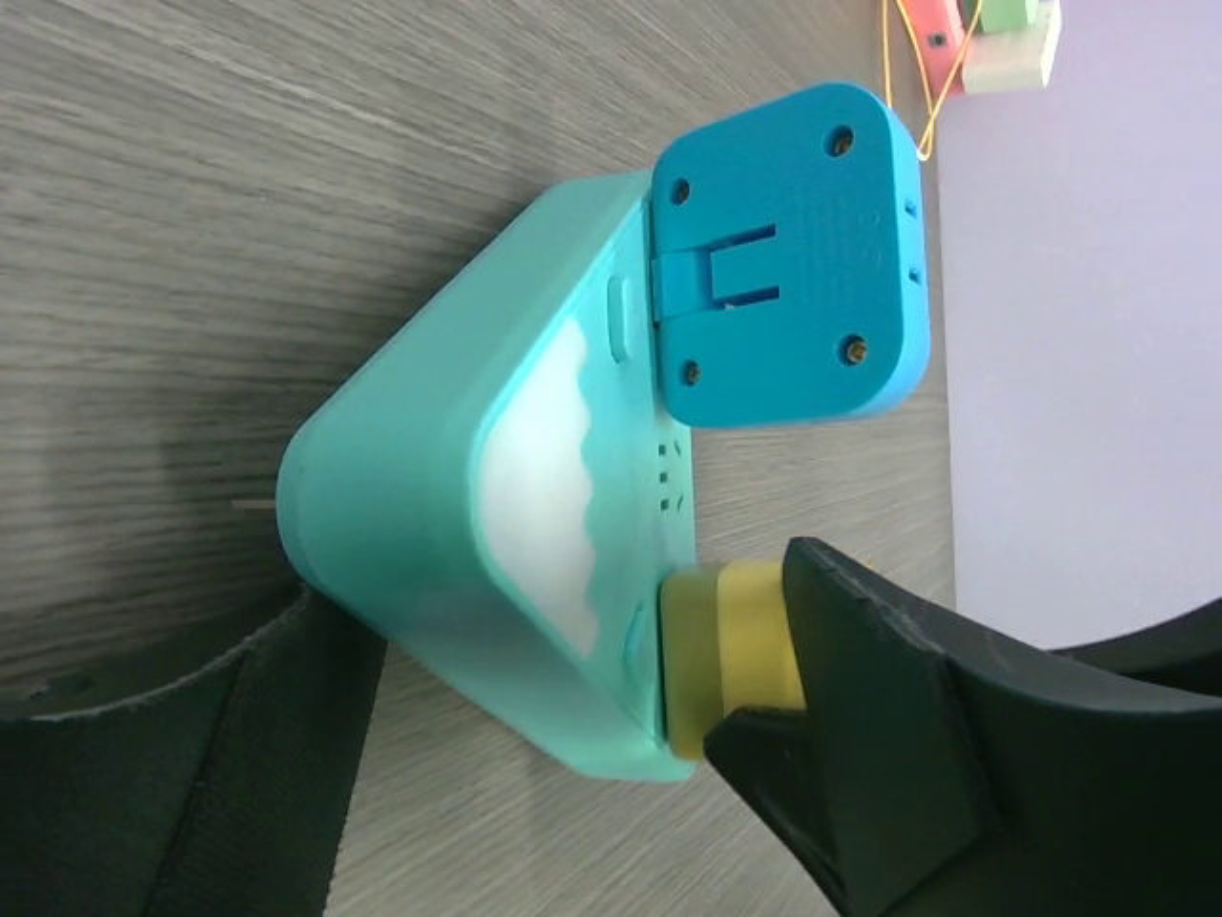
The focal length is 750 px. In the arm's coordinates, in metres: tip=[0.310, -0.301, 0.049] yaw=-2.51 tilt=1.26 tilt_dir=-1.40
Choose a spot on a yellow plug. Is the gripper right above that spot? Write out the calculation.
Yellow plug: at (724, 650)
Going straight down, the gripper lands at: (596, 554)
Gap right in the image ~ 0.019 m
Gap up in the image ~ -0.019 m
Image right, in the arm's axes = (cos(yaw), sin(yaw)) = (cos(-2.51), sin(-2.51)) = (-0.807, -0.590)
Image up, in the arm's axes = (-sin(yaw), cos(yaw)) = (0.590, -0.807)
Move = gap right * image right + gap up * image up = 0.019 * (-0.807, -0.590) + (-0.019) * (0.590, -0.807) = (-0.027, 0.004) m
Target = tip + move = (0.310, -0.301) + (-0.027, 0.004) = (0.283, -0.297) m
Distance to move = sqrt((-0.027)**2 + 0.004**2) = 0.027 m
Lined up (within 0.02 m)? 0.027 >= 0.02, so no
